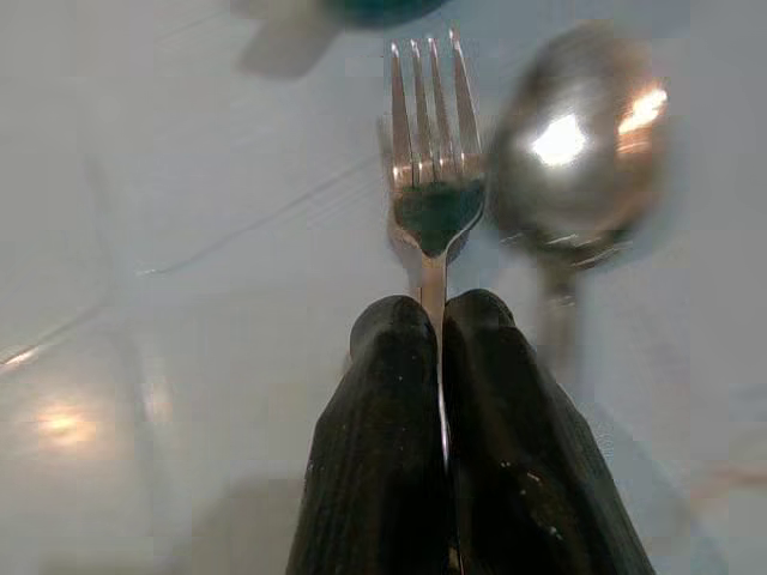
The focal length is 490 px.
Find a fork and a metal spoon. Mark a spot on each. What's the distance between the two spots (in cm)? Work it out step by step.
Fork: pixel (438, 198), depth ≈ 12.5 cm
Metal spoon: pixel (577, 150), depth ≈ 11.8 cm
Offset across the image ≈ 3.4 cm
Depth offset = 12.5 - 11.8 = 0.7 cm
Straight-line distance = √(offset across the image² + depth offset²) = √(3.4² + 0.7²) = 3.5 cm
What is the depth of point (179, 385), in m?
0.11
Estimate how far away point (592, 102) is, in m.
0.12
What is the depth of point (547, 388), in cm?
6.7
